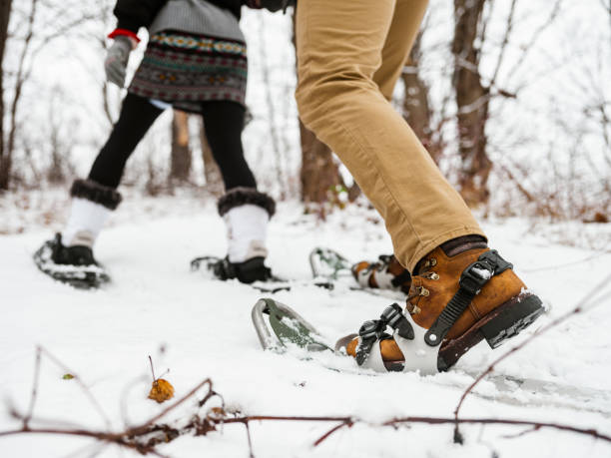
Between the snowshoe at pixel 251,274 and the brown leather hiking boot at pixel 462,302, the more distant from the lens is the snowshoe.
The depth of the gray glove at pixel 118,60 is 1.31 meters.
The snowshoe at pixel 251,274 and the brown leather hiking boot at pixel 462,302 sit about 0.71 meters from each other.
